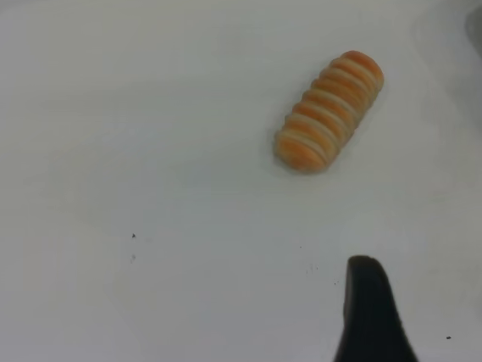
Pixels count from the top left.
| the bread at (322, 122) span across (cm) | 6 |
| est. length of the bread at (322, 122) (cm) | 14 |
